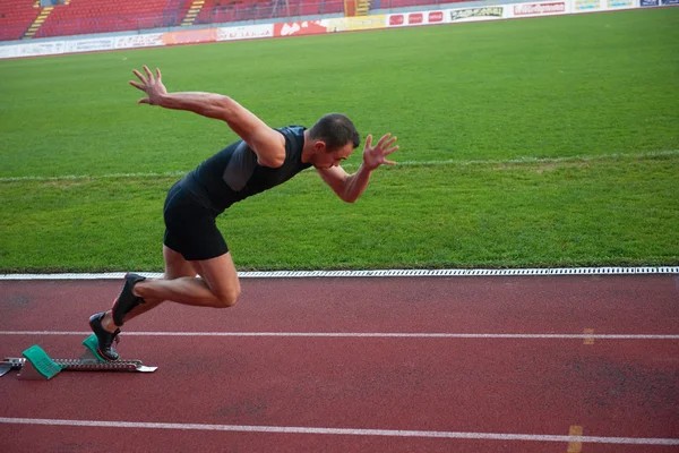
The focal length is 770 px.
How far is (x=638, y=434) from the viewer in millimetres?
4680

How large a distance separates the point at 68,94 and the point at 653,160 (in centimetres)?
1864

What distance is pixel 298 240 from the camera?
937 cm

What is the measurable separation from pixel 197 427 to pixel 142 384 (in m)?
0.89

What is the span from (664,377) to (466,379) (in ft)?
4.48

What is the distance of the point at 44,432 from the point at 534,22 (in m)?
32.8

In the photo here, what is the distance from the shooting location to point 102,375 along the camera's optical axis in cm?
608

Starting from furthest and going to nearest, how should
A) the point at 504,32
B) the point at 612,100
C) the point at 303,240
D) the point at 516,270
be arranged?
the point at 504,32, the point at 612,100, the point at 303,240, the point at 516,270

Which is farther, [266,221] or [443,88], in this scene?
[443,88]

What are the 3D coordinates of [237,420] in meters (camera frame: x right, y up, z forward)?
(-0.70, -1.32, 5.23)

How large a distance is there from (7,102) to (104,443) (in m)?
21.3

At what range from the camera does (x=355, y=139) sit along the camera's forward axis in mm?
5047

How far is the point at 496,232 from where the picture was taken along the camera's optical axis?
8992 millimetres

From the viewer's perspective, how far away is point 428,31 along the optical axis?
3606 centimetres

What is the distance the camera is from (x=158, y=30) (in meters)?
46.5

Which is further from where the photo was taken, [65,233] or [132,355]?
[65,233]

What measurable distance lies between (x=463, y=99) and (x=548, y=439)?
1388cm

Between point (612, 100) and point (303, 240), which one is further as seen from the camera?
point (612, 100)

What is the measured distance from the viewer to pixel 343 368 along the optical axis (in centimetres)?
586

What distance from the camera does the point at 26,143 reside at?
17000 millimetres

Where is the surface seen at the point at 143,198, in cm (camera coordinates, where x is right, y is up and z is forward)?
(-302, 43, 1180)

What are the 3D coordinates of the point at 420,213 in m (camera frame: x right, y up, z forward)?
(1.05, 0.17, 10.00)

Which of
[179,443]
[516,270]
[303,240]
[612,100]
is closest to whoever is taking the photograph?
[179,443]
